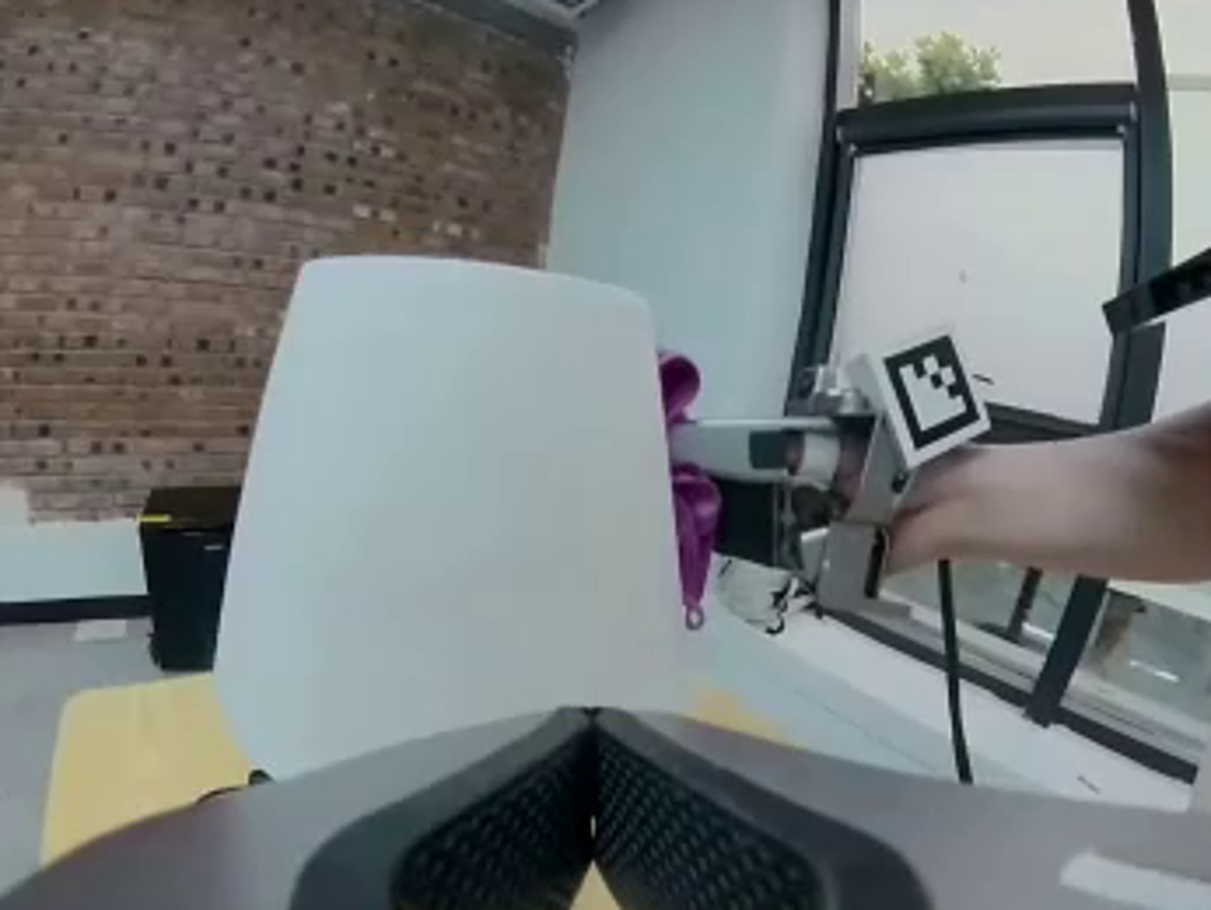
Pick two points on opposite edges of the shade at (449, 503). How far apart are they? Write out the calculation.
Physical span ≈ 15.5 cm
Edge pixels: (241, 524), (666, 482)
Span in the image = √((666 − 241)² + (524 − 482)²) = 427 px
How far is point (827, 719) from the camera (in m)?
1.207
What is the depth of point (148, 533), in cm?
121.6
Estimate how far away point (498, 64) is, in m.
1.896
